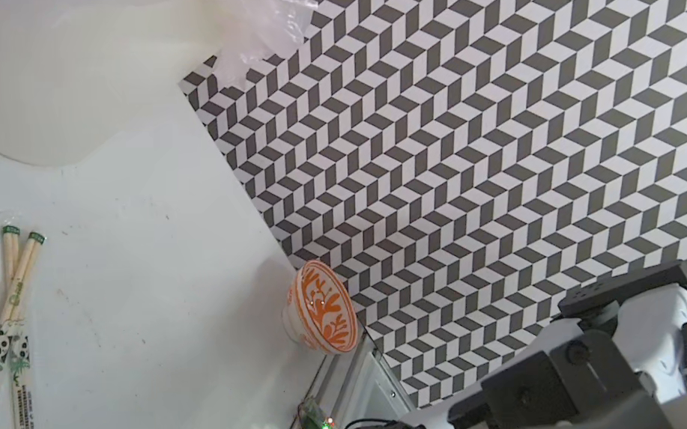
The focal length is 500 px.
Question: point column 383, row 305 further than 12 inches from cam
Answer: yes

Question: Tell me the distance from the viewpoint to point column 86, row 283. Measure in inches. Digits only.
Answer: 16.1

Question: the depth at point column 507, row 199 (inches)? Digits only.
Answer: 25.8

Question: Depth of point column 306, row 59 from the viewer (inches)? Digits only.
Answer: 25.8

